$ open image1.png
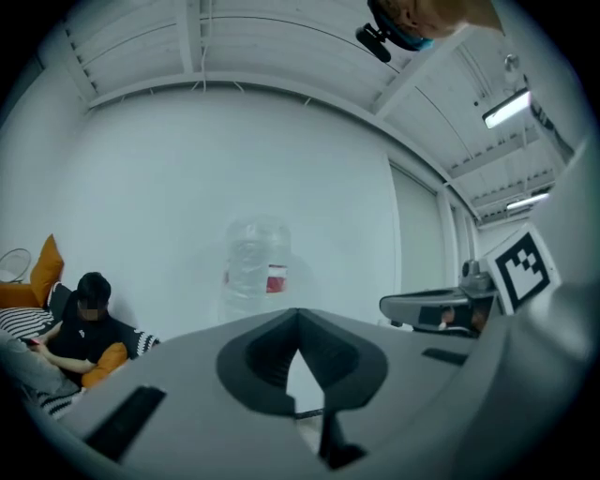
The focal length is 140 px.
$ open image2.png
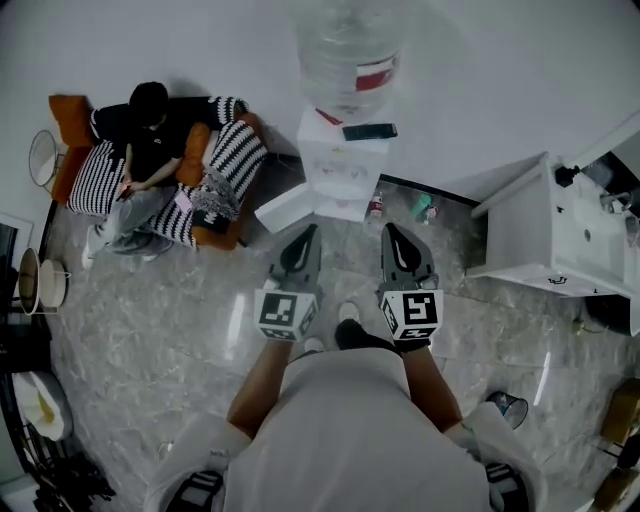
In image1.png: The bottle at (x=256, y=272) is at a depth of 18 inches.
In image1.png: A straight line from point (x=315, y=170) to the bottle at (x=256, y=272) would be 32 inches long.
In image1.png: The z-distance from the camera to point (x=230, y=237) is 19 inches.
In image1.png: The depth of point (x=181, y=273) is 24 inches.
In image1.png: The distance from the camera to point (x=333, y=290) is 32 inches.
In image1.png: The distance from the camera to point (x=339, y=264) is 34 inches.
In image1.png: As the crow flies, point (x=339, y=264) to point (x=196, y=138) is 52 inches.
